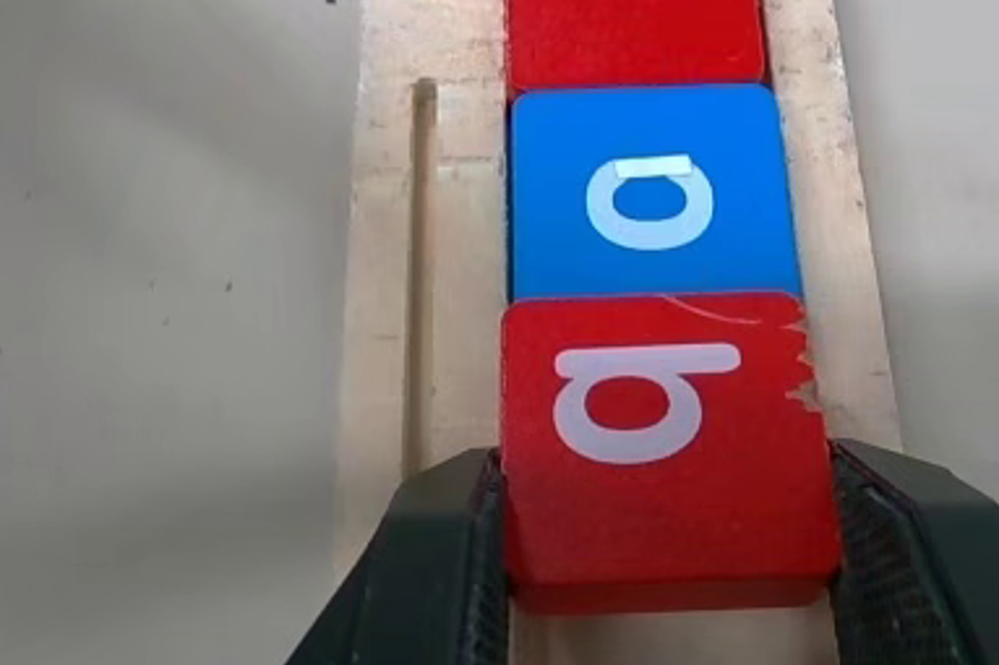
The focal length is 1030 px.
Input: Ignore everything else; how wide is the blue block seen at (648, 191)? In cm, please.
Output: 3 centimeters
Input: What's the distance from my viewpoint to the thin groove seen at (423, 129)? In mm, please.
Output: 130 millimeters
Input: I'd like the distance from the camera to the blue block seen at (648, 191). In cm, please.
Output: 11 centimeters
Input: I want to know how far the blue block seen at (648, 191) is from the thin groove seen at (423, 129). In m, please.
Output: 0.04 meters
